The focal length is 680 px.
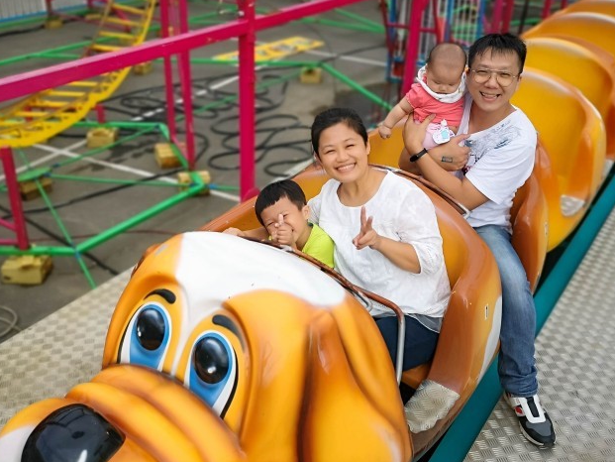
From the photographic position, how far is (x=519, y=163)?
199 cm

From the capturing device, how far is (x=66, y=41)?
9.53 m

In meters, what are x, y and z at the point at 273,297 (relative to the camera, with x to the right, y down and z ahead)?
(-0.06, 0.13, 1.29)

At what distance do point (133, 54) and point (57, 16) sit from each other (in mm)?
9254

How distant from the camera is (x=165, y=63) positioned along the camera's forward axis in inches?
193

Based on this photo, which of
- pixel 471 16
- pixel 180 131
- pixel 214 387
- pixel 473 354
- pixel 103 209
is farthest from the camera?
pixel 471 16

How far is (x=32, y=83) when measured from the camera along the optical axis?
196 centimetres

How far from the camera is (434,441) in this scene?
1762 millimetres

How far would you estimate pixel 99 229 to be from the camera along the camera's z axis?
4.82m

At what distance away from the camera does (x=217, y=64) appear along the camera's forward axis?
8541 mm

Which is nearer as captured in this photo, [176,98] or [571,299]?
[571,299]

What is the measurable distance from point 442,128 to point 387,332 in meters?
0.74

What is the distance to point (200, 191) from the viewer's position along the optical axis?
17.1 ft

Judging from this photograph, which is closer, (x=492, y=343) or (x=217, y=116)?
(x=492, y=343)

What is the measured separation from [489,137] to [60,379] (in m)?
1.54

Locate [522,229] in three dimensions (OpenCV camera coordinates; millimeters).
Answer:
(678, -5, 2147)

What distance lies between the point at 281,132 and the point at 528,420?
470 cm

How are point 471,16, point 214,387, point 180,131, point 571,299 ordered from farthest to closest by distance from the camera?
point 471,16
point 180,131
point 571,299
point 214,387

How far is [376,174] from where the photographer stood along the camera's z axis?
1746mm

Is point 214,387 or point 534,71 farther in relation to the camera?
point 534,71

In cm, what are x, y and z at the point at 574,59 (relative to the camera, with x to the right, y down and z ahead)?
(132, -84, 335)

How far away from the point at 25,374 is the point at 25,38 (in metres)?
8.78

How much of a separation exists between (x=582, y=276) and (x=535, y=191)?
838mm
